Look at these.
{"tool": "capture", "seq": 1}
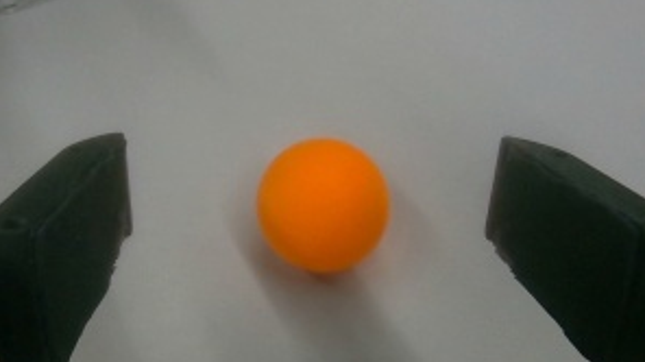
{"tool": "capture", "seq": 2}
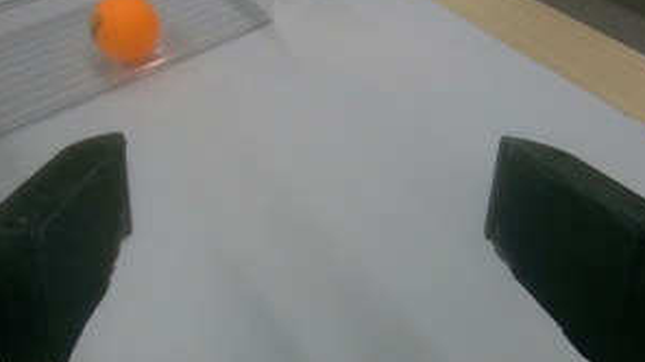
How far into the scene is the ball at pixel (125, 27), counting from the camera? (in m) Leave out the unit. 0.265
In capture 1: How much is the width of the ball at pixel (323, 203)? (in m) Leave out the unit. 0.038
